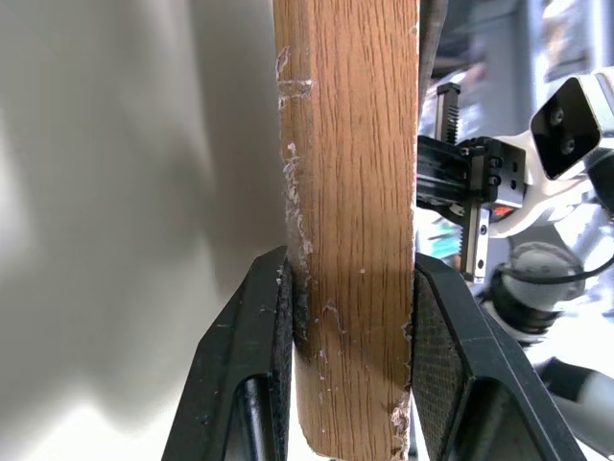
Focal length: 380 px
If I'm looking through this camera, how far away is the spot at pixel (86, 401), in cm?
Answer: 8.5
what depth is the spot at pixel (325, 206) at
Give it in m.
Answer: 0.076
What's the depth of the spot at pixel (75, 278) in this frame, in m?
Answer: 0.083
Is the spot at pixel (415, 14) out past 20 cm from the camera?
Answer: no
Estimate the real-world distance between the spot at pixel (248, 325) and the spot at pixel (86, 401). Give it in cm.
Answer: 5.0
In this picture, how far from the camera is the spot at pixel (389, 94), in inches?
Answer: 2.9
